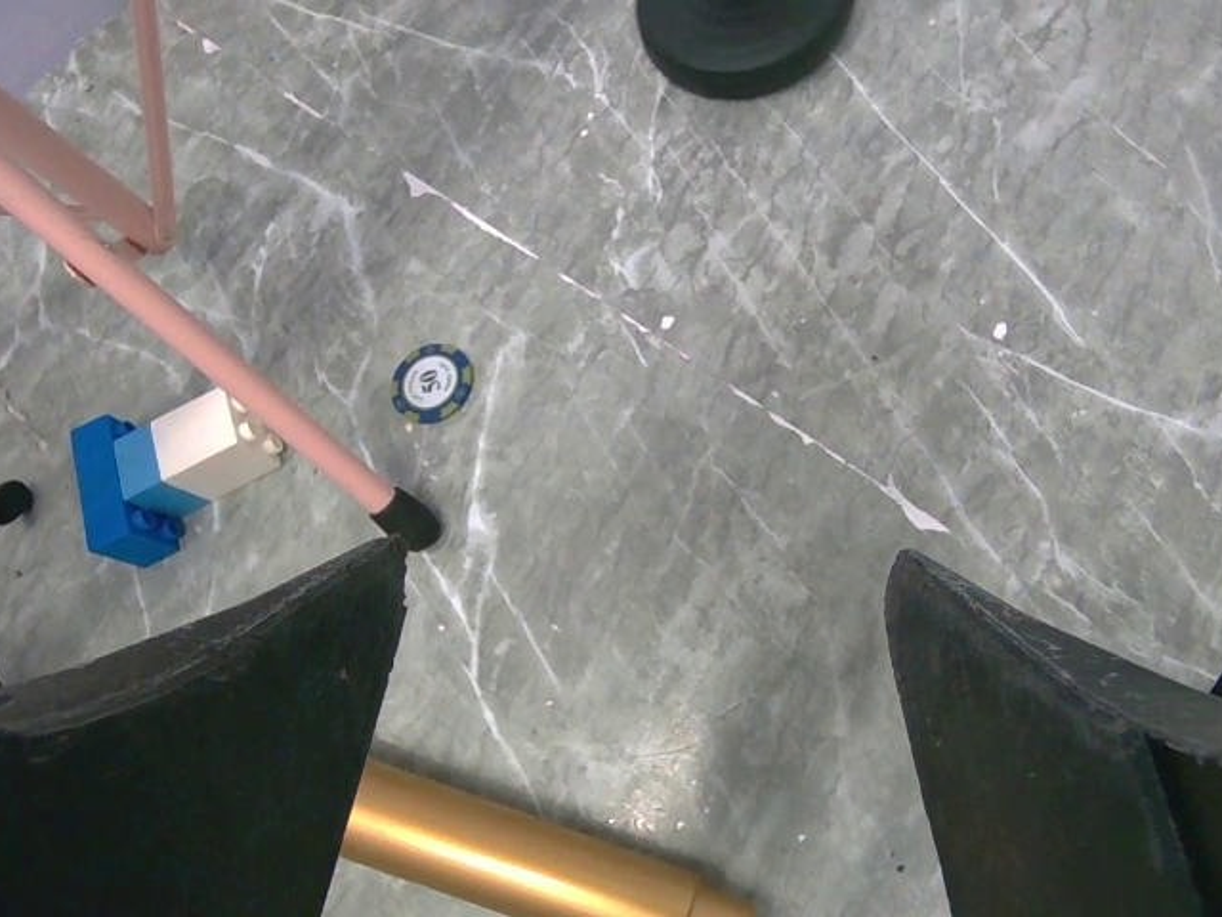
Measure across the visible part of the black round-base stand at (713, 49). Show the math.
True size: about 9.1 cm
Edge pixels: (646, 49), (829, 49)
Size in the image = 829 - 646 = 183 px
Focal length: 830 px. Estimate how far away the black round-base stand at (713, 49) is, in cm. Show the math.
Distance = focal length * true size / size in the image = 830 * 9.1 / 183 = 41.3 cm
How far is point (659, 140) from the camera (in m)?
0.408
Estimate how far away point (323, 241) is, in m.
0.428
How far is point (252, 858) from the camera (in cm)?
9.7
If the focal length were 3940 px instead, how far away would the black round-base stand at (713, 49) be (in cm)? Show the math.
Distance = focal length * true size / size in the image = 3940 * 9.1 / 183 = 195.9 cm
